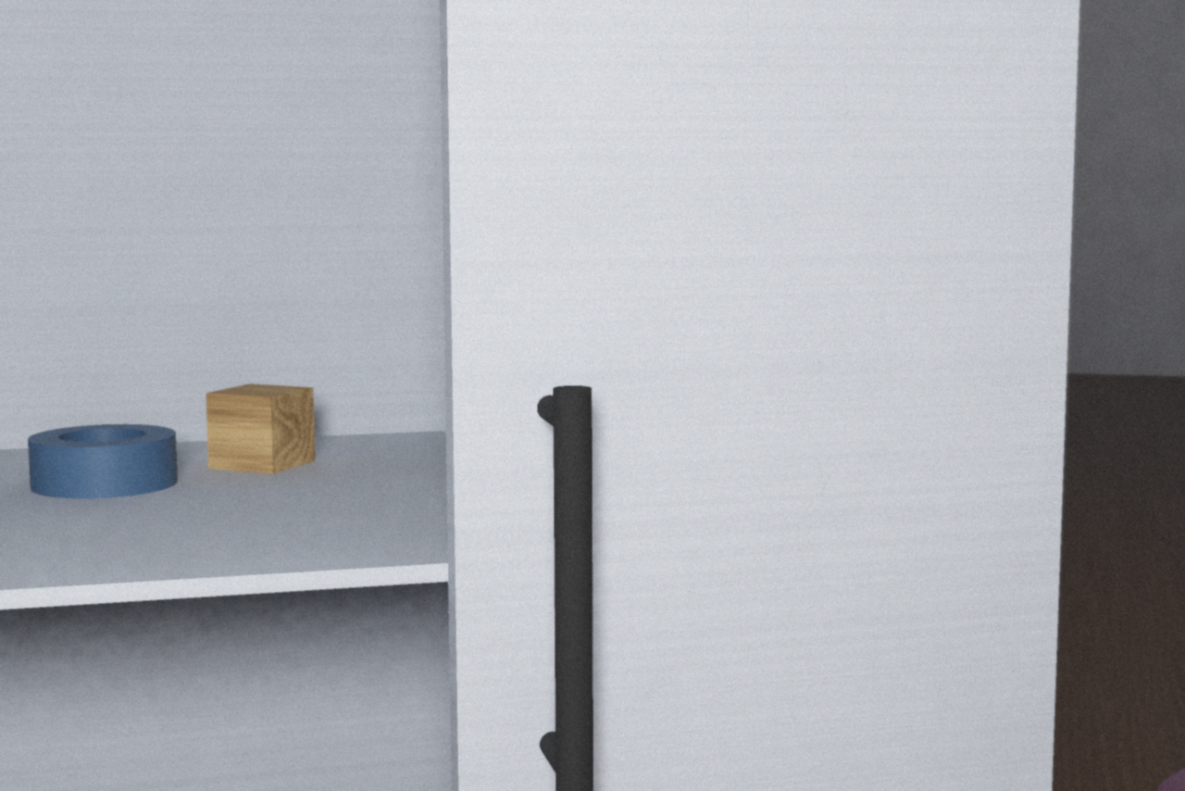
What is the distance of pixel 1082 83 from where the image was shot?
128.18 inches

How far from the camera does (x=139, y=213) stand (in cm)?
73.6

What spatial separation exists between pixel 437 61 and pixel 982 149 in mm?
299

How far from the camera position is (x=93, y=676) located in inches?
29.83

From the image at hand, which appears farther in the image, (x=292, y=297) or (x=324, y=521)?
(x=292, y=297)

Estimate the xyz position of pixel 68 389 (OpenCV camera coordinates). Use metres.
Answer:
(-0.223, -0.003, 0.739)

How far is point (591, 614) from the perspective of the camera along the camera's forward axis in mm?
491

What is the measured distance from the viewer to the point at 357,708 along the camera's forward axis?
788 mm

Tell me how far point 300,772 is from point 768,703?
314 millimetres

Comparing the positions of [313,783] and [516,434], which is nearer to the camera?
[516,434]

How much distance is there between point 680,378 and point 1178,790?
0.414 meters

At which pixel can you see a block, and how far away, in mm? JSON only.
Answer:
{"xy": [260, 428], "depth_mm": 676}

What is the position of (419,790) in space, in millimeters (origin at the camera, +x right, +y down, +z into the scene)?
(-80, 183, 801)

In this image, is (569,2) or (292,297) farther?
(292,297)

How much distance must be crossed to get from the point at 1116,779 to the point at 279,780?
0.648m

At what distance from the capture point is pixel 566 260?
1.673 ft

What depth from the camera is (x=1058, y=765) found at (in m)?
1.213

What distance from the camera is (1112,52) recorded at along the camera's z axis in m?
3.235
